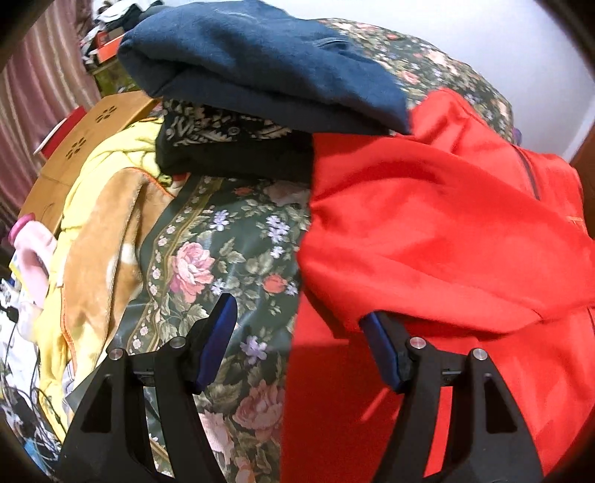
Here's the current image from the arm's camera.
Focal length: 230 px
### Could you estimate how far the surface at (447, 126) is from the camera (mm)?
I'd say 200 millimeters.

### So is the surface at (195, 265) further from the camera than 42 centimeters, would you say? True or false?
false

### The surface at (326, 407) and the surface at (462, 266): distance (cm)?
Straight line: 13.5 centimeters.

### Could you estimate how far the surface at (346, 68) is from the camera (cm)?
I'd estimate 12.7 centimeters.

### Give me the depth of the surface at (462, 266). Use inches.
5.4 inches or so.

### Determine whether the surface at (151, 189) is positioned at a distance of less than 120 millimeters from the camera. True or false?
false

